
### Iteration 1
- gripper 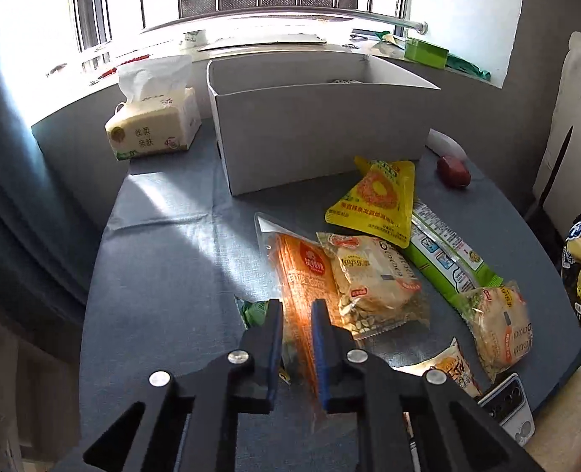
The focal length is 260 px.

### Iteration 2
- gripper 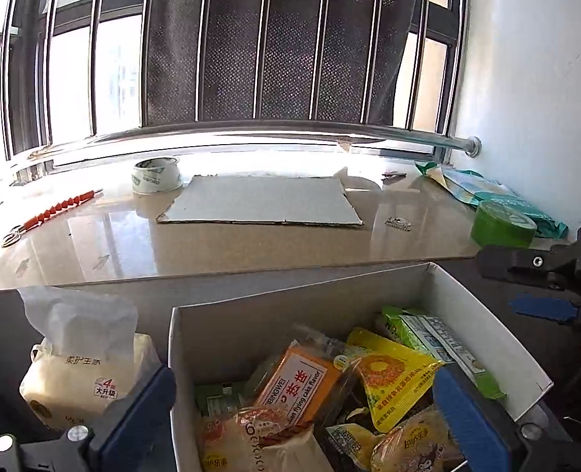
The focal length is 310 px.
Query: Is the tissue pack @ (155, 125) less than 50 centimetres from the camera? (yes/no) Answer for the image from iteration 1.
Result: yes
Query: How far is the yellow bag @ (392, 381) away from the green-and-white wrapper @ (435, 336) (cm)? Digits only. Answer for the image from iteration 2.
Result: 8.5
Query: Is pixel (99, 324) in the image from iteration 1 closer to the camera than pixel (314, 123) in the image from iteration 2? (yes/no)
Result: yes
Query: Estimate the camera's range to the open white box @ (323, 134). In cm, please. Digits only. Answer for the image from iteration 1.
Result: 26.4
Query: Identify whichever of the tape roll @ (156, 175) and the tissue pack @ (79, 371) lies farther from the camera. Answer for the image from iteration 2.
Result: tape roll
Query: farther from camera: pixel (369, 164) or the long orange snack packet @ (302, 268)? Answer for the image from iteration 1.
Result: pixel (369, 164)
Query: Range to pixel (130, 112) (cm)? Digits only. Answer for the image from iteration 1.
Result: 30.5
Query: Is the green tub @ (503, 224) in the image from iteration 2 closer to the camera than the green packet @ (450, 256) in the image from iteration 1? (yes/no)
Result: no
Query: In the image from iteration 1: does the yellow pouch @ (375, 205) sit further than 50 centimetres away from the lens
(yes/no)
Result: no
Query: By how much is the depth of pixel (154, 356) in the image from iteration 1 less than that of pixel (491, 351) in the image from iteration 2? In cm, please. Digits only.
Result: 7.4
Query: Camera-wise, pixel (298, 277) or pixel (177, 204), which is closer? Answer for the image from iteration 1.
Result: pixel (298, 277)
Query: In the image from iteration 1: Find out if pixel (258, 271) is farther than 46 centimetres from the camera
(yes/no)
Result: no
